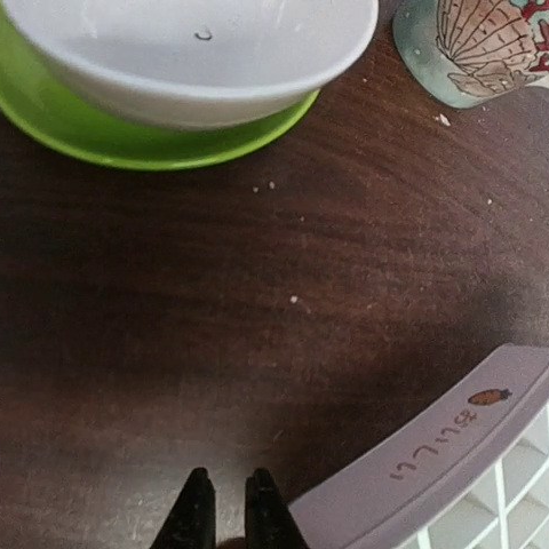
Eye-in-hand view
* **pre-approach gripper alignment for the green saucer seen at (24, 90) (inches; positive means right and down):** (-3.0, -4.1)
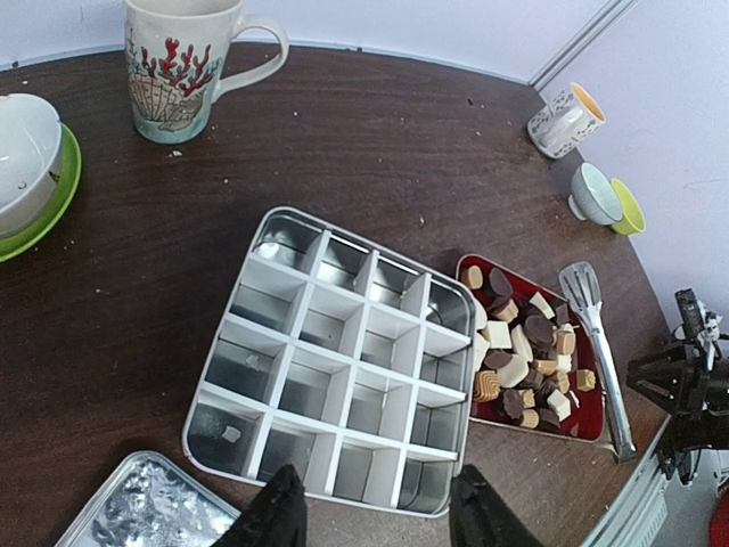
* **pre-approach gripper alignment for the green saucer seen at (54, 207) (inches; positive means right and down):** (-9.6, -2.0)
